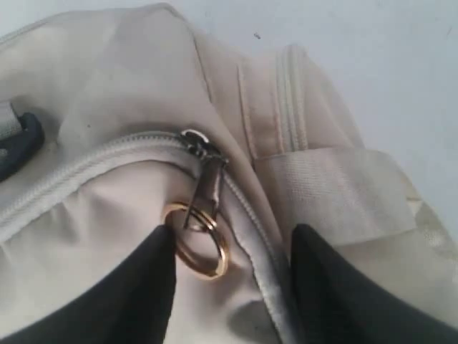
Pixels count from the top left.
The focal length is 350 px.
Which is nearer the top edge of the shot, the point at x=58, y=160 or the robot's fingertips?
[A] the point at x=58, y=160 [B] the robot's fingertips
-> [A] the point at x=58, y=160
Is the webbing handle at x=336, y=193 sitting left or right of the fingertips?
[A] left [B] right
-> [B] right
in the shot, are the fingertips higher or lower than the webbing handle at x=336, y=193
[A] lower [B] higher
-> [A] lower
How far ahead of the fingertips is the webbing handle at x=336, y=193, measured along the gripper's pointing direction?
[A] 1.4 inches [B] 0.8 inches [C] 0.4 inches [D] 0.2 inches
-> [B] 0.8 inches
